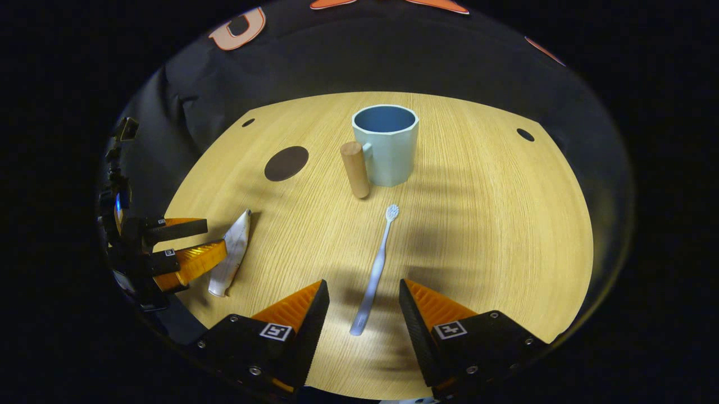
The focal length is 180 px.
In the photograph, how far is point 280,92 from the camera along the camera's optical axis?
18.59 inches

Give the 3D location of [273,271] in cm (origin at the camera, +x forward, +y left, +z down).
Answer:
(22.0, 12.4, 10.4)

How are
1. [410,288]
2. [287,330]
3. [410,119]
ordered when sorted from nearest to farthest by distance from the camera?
[287,330] → [410,288] → [410,119]

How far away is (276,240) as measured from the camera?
24.4 cm

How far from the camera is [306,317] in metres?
0.09

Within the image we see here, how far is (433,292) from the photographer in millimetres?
117

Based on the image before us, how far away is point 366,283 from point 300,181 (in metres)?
0.21

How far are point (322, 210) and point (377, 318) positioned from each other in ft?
0.60

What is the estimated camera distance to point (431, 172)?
0.890 ft

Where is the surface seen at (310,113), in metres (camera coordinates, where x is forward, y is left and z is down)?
(0.434, 0.140, -0.299)

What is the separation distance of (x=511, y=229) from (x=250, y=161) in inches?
21.31

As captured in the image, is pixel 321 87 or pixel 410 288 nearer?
pixel 410 288

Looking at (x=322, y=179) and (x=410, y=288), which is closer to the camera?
(x=410, y=288)

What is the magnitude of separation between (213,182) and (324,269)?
1.324ft

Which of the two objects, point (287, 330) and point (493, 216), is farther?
point (493, 216)

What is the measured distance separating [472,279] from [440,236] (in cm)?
7.9

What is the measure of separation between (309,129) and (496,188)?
417mm

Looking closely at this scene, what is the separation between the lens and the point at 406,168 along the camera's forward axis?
245 mm

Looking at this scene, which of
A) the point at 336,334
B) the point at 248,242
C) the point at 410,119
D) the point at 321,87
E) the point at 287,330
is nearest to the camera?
the point at 287,330

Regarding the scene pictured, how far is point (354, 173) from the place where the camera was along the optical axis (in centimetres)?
19.6

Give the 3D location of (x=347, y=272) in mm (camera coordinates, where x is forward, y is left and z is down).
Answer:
(209, 15, 92)

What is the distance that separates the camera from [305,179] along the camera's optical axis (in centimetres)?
29.9

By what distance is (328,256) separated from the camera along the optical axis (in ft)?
0.73
